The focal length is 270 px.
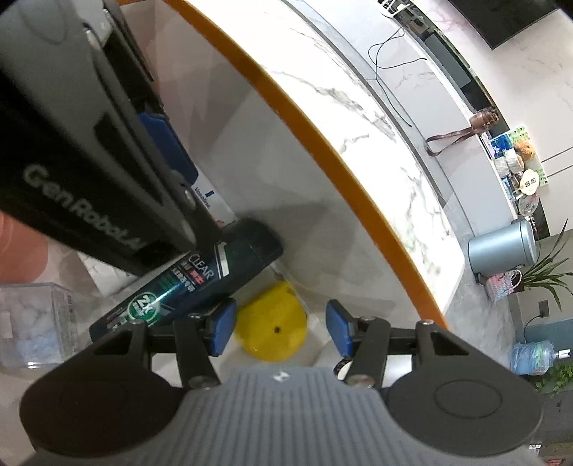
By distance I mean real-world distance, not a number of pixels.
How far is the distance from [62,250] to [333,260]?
0.618 ft

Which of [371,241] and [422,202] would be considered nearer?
[371,241]

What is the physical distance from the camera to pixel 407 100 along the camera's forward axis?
125.1 cm

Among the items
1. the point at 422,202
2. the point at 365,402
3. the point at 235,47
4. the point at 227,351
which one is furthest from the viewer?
the point at 422,202

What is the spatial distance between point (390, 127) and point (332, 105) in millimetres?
122

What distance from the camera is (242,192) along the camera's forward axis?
0.623 feet

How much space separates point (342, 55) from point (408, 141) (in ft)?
1.95

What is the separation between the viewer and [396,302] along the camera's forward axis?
0.492 feet

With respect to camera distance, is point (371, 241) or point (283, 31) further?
point (283, 31)

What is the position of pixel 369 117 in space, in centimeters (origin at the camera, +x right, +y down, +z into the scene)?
(12.9, -18.4, 35.6)

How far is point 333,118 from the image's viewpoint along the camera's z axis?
31.3 cm

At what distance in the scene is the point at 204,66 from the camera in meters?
0.13

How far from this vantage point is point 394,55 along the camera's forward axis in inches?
44.91

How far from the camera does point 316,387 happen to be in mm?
55

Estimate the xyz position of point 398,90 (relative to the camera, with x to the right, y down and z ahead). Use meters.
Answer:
(0.660, -0.864, 1.256)

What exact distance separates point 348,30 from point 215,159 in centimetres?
166.1

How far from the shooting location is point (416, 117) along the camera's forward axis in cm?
127.5

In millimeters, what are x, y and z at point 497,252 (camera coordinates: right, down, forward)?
(1134, 57, 1084)

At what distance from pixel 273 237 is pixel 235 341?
8.2 cm

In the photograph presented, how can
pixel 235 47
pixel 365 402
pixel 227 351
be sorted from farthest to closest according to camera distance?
1. pixel 227 351
2. pixel 235 47
3. pixel 365 402

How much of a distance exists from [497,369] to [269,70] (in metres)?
0.35

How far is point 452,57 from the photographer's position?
109.4cm
